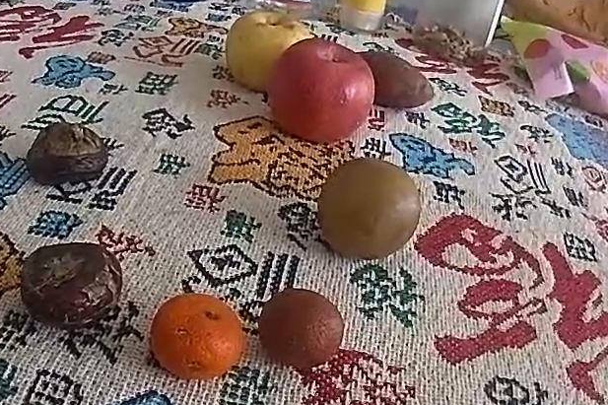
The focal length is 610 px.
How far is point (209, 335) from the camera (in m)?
0.210
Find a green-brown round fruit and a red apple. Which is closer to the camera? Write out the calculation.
Green-brown round fruit: at (369, 205), depth ≈ 26.7 cm
Red apple: at (319, 90), depth ≈ 34.2 cm
Comparison: 26.7 < 34.2
Answer: green-brown round fruit
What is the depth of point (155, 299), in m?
0.250
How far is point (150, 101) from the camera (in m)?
0.386
